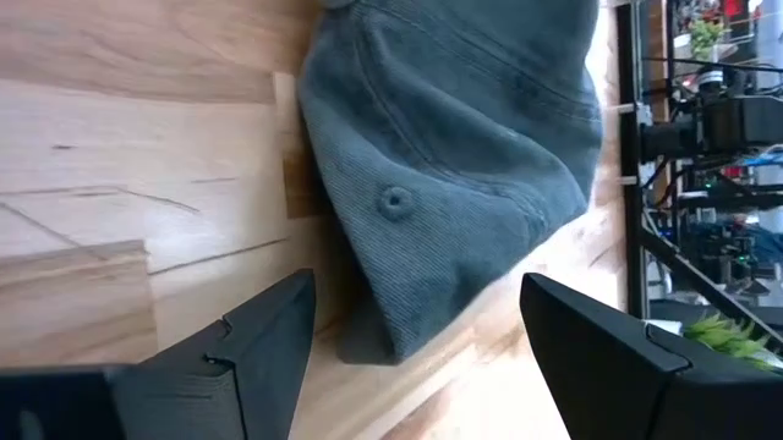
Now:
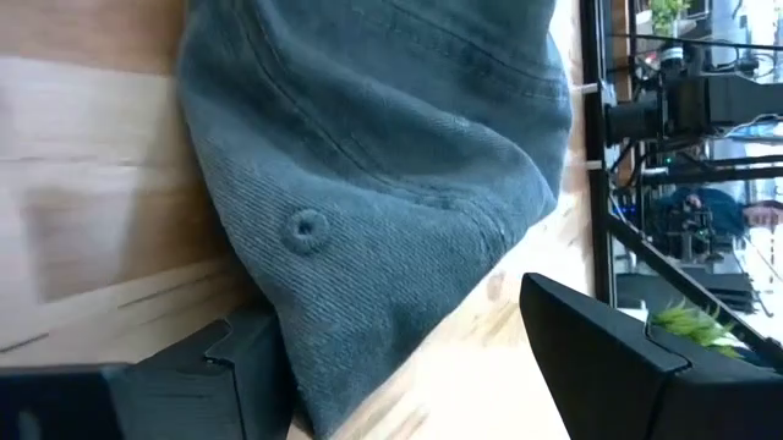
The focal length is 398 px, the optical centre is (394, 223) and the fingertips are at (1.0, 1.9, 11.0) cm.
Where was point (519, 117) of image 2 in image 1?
[557, 134]
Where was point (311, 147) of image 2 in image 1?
[392, 143]
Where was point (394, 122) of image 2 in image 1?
[458, 129]
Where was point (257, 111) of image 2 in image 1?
[355, 113]
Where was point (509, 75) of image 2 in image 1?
[551, 98]
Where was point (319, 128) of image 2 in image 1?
[400, 129]
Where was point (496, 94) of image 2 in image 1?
[539, 113]
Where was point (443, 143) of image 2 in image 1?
[495, 148]
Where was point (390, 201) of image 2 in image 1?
[455, 187]
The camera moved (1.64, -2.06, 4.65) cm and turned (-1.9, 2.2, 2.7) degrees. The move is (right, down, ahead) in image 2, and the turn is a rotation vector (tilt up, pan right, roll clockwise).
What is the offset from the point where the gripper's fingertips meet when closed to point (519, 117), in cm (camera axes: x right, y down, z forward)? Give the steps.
Match in image 1: (557, 134)
Lens distortion: too large to triangulate
Estimated depth ~ 14.6 cm
Right of the camera = (x - centre x) * depth / focal length = (519 - 394) * 14.6 / 398 = 4.6 cm
Down from the camera = (y - centre y) * depth / focal length = (117 - 223) * 14.6 / 398 = -3.9 cm
From the fingertips = (right, down, depth) - fingertips = (4.6, -3.9, 14.6) - (1.0, 1.9, 11.0) = (3.6, -5.8, 3.6) cm
Between the fingers? no
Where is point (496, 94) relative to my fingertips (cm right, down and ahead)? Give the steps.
Match in image 1: (539, 113)
Lens distortion: too large to triangulate
Estimated depth ~ 14.2 cm
Right of the camera = (x - centre x) * depth / focal length = (496 - 394) * 14.2 / 398 = 3.6 cm
Down from the camera = (y - centre y) * depth / focal length = (94 - 223) * 14.2 / 398 = -4.6 cm
From the fingertips = (right, down, depth) - fingertips = (3.6, -4.6, 14.2) - (1.0, 1.9, 11.0) = (2.6, -6.5, 3.2) cm
Between the fingers? no
